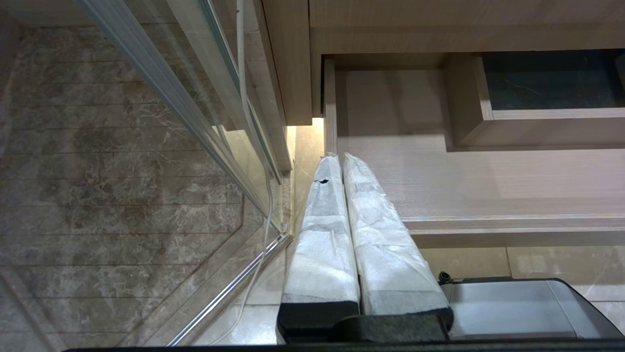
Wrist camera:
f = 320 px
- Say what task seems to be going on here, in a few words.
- Possibly reaching toward an open drawer.
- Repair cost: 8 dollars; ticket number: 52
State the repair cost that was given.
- The repair cost is 8 dollars.
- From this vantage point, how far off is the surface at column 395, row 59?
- 66.7 centimetres.
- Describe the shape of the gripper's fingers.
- They are long and taper toward narrow tips.
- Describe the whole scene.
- Two gripper fingers wrapped in white tape point toward a light wooden drawer or cabinet. On the left are glass panels with metal frames and a white cord, with brown marbled tiles visible through the glass. Beige tiles and a grey tray-like object are visible near the bottom right.
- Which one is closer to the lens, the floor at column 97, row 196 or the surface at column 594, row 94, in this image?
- The surface at column 594, row 94.
